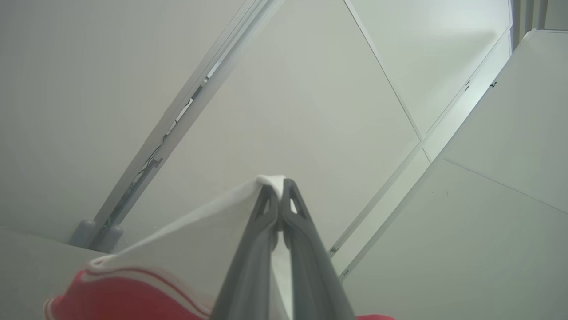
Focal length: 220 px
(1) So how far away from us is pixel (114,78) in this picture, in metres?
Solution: Looks like 0.507 metres.
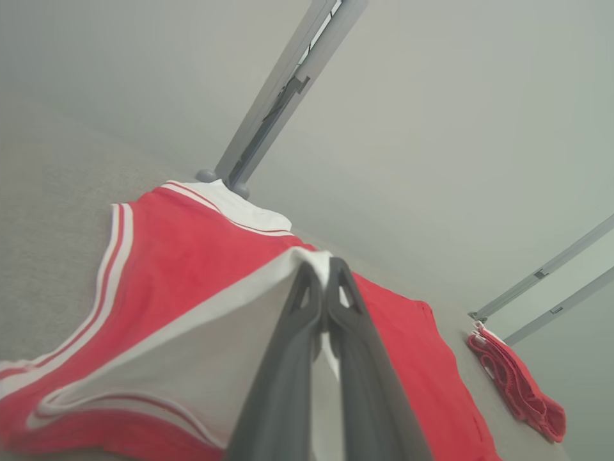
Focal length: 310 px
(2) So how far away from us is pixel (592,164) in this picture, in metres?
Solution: Looks like 0.788 metres.
